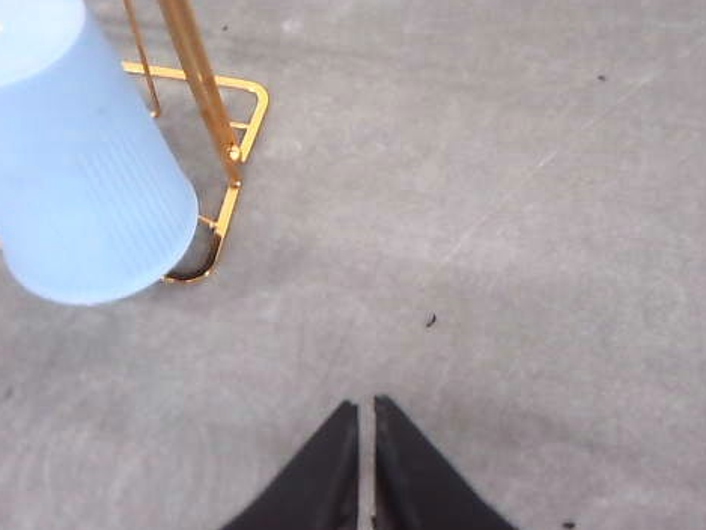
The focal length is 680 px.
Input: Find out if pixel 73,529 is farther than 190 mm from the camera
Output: yep
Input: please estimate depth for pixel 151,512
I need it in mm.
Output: 285
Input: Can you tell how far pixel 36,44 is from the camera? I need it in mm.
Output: 210
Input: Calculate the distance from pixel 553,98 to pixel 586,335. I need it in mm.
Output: 143
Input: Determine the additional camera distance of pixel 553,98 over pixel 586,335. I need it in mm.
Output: 67
